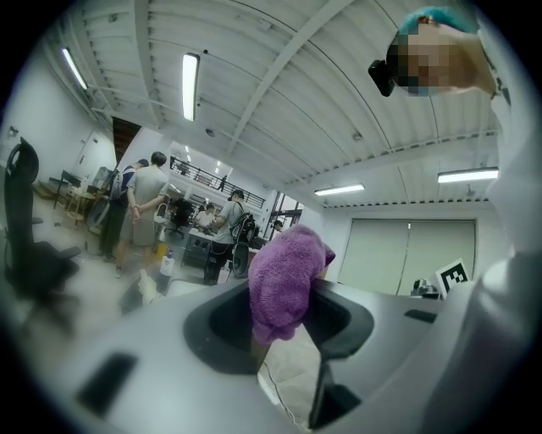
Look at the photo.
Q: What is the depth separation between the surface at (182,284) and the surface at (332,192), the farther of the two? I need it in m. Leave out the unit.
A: 2.0
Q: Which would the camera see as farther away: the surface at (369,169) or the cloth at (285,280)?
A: surface at (369,169)
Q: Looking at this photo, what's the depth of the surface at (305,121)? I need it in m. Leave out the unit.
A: 1.6
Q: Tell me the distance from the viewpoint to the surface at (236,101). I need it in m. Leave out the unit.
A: 1.5
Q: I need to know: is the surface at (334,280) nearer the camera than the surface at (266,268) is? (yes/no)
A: no
